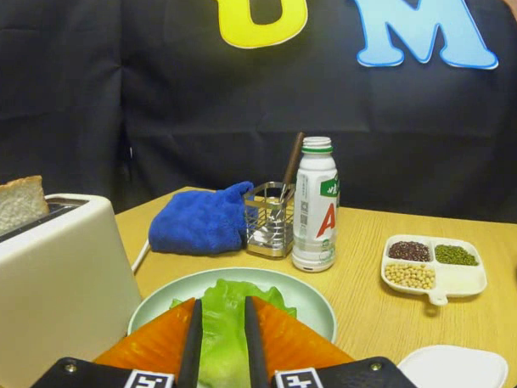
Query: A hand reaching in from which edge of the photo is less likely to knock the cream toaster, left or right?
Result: Right.
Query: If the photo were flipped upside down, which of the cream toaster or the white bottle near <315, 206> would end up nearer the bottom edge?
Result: The white bottle.
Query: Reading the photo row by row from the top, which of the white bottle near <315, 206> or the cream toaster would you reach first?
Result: The white bottle.
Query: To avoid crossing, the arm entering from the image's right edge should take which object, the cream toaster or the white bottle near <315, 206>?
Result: The white bottle.
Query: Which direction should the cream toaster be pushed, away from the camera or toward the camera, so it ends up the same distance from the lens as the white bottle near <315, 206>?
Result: Away from the camera.
